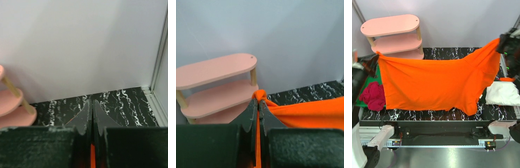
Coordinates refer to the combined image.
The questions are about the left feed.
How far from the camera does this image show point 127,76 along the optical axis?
808 mm

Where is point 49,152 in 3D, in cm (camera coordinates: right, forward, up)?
(-0.8, 3.1, -1.5)

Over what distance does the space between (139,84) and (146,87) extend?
0.170 ft

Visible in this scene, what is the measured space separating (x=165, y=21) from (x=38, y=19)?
0.54 metres

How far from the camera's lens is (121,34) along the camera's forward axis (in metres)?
0.62

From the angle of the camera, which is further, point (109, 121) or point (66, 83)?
point (66, 83)

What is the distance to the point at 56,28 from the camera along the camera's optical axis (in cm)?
60.0

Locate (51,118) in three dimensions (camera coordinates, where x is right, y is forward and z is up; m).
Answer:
(-0.193, 0.833, -0.209)

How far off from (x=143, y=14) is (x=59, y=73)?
50.0 centimetres

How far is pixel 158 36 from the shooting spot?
63.4 centimetres

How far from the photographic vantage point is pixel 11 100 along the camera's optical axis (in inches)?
28.37

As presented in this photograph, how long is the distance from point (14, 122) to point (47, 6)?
2.173 ft

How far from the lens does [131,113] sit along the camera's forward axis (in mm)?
750

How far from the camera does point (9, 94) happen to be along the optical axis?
0.76 m

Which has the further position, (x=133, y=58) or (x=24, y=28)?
(x=133, y=58)

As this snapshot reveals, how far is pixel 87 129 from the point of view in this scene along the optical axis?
0.07m

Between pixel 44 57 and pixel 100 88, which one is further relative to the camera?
pixel 100 88
